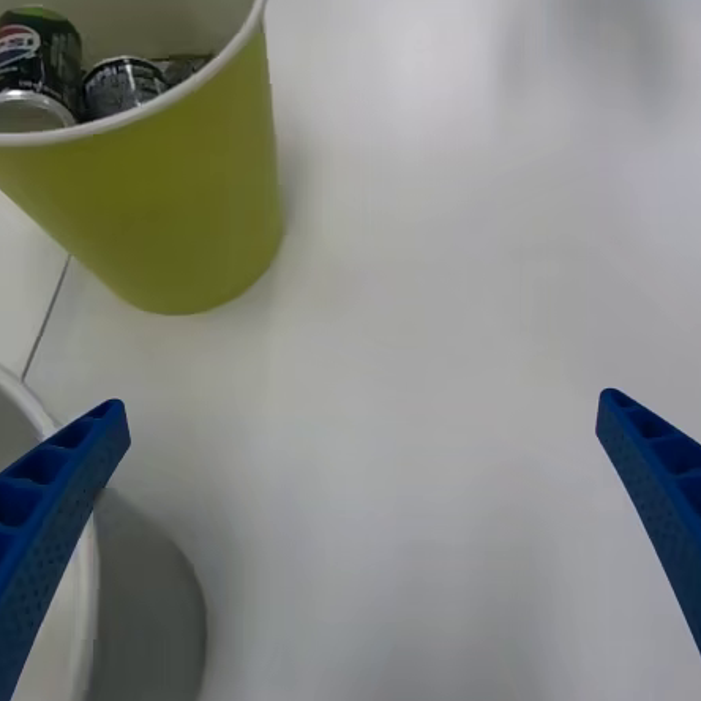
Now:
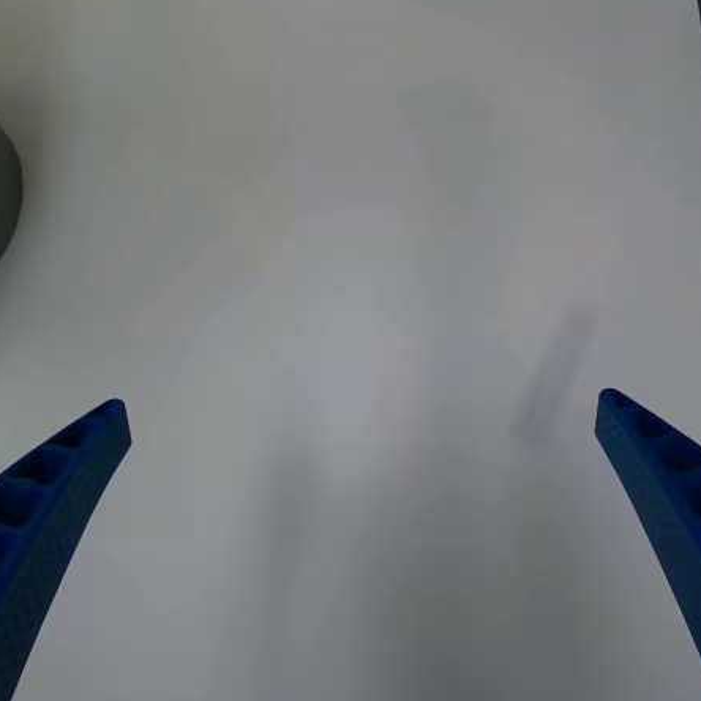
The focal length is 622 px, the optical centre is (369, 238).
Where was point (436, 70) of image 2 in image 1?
[632, 515]
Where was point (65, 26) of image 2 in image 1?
[250, 435]
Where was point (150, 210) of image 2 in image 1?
[347, 681]
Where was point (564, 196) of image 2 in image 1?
out of view
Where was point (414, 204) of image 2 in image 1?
[633, 693]
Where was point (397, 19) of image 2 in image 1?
[584, 450]
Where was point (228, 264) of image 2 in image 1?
out of view
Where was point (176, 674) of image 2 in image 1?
out of view
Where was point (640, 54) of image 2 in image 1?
out of view
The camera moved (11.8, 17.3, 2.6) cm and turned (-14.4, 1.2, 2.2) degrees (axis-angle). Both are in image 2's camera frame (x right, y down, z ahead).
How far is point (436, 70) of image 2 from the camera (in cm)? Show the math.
Same point in image 1: (632, 515)
Lens distortion: small
With the camera's turn undone = (632, 515) rotated by (14.4, -1.2, -2.2) degrees = (605, 333)
Shift in y = 333 - 70 = 263 px
Pixels from centre = 333 - 238 = 95 px
Depth = (focal length * move down - pixels from centre * move ahead) / shift = (622 * 17.3 - 95 * 2.6) / 263 = (10760.6 - 247) / 263 = 10513.6 / 263 = 40.0 cm
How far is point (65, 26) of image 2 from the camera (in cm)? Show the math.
Same point in image 1: (250, 435)
Lens distortion: small
With the camera's turn undone = (250, 435) rotated by (14.4, -1.2, -2.2) degrees = (247, 277)
Shift in y = 277 - 26 = 251 px
Pixels from centre = 277 - 238 = 39 px
Depth = (focal length * move down - pixels from centre * move ahead) / shift = (622 * 17.3 - 39 * 2.6) / 251 = (10760.6 - 101.4) / 251 = 10659.2 / 251 = 42.5 cm
